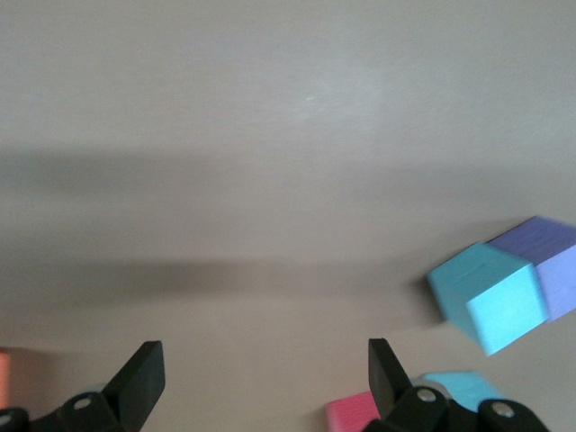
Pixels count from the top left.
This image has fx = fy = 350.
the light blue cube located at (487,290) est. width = 8.5 cm
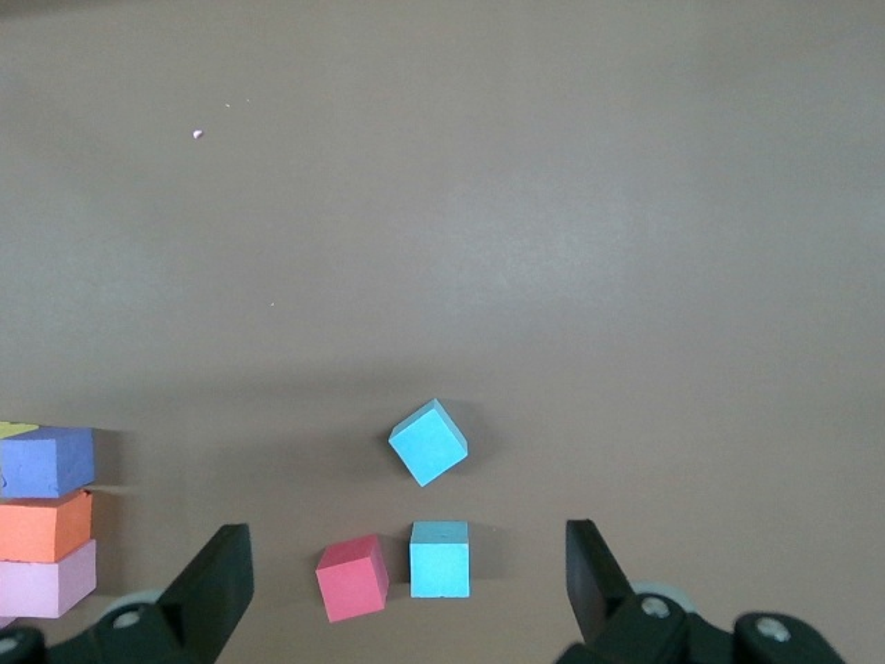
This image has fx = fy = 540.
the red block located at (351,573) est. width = 7.1 cm
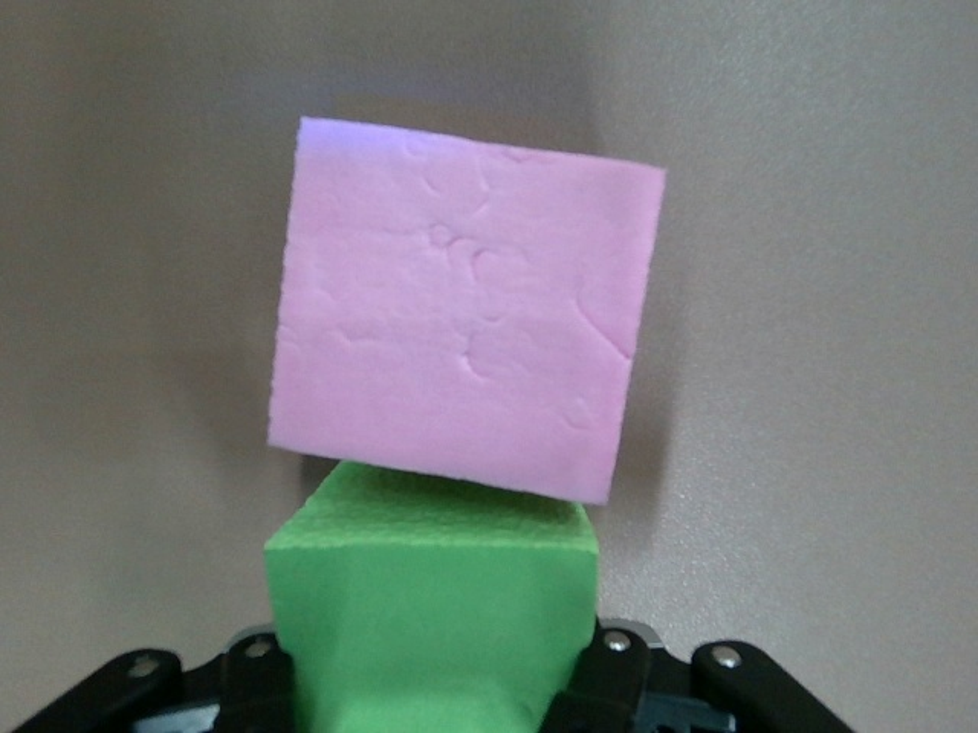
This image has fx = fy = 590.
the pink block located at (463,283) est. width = 6.2 cm
